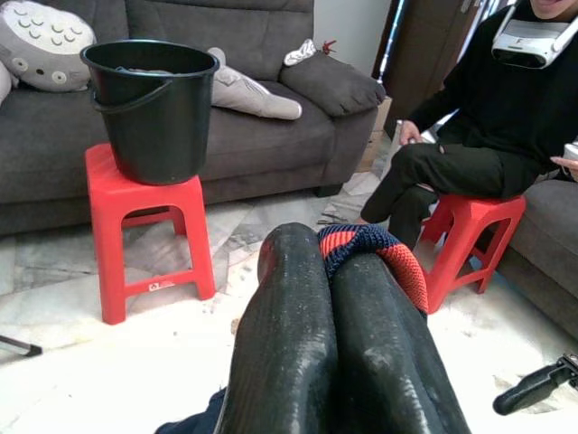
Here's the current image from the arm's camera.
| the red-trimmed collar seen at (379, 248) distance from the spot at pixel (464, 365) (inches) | 50.3 |
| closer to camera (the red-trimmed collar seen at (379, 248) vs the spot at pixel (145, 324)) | red-trimmed collar seen at (379, 248) |
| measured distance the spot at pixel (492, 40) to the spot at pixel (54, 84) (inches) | 53.5 |
